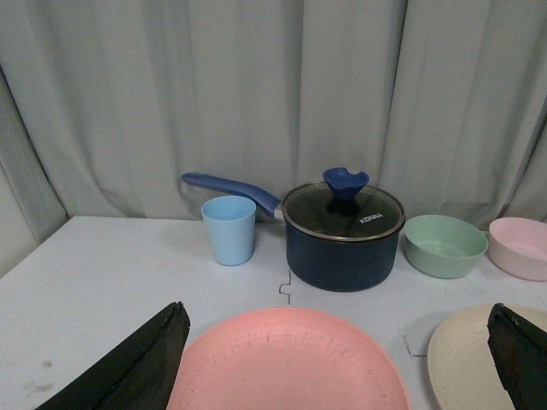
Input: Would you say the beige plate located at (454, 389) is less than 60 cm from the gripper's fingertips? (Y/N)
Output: Y.
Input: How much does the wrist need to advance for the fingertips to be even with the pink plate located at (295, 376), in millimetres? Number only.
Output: 177
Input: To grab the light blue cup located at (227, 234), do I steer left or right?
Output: left
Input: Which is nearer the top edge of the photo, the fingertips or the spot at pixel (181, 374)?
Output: The fingertips.
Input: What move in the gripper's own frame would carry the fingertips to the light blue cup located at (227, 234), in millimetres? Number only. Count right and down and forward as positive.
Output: [-103, 194, 362]
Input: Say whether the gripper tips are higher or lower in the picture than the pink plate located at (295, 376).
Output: Higher.
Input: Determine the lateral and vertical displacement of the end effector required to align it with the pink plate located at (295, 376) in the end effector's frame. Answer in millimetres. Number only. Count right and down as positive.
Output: [-9, 254]
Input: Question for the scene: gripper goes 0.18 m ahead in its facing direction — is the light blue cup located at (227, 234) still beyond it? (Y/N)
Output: Y.
